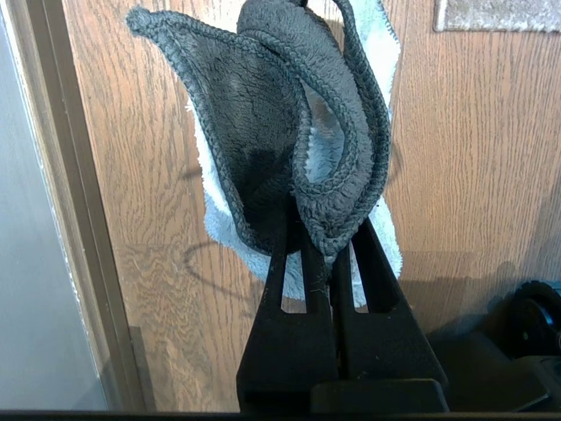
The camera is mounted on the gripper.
the spot at pixel (x=456, y=79) z distance from camera: 0.43 m
distant one of the spot at pixel (x=179, y=196), the spot at pixel (x=4, y=398): the spot at pixel (x=179, y=196)
the spot at pixel (x=405, y=60) distance from the spot at pixel (x=179, y=196): 0.32 m
the spot at pixel (x=80, y=254) distance from the spot at pixel (x=4, y=398): 0.16 m
distance from the spot at pixel (x=456, y=79) to the spot at pixel (x=150, y=189): 0.39 m
